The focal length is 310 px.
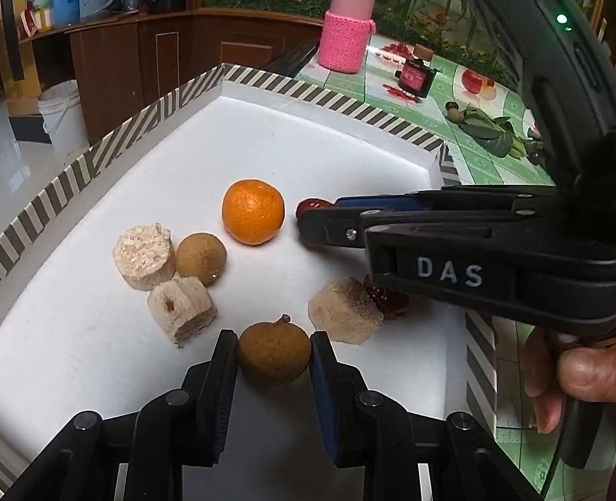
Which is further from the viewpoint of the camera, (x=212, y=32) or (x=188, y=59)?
(x=188, y=59)

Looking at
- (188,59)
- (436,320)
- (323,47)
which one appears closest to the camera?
(436,320)

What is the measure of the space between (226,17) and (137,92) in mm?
530

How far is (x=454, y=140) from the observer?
37.3 centimetres

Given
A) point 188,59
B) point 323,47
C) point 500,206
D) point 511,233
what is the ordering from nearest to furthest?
point 511,233 < point 500,206 < point 323,47 < point 188,59

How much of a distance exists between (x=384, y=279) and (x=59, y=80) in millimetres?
2125

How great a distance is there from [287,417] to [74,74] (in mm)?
2148

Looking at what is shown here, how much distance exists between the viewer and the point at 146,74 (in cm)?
109.0

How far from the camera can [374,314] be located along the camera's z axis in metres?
0.14

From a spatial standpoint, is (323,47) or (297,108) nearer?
(297,108)

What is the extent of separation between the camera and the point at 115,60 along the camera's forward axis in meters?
0.99

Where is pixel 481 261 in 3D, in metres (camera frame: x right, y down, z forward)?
(0.042, 0.002, 0.066)

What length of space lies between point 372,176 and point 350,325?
14.7cm

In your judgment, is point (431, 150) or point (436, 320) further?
point (431, 150)

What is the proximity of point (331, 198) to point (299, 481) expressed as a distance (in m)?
0.17

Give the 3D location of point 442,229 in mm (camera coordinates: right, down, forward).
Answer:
(39, -6, 84)

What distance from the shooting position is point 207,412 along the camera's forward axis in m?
0.07

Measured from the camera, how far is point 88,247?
13.4 cm

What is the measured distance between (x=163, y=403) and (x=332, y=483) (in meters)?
0.08

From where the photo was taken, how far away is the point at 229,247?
0.16 metres

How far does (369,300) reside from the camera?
143 mm

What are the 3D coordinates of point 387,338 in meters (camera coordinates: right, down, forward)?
(0.041, 0.044, 0.149)

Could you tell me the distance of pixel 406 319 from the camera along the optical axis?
0.16 m
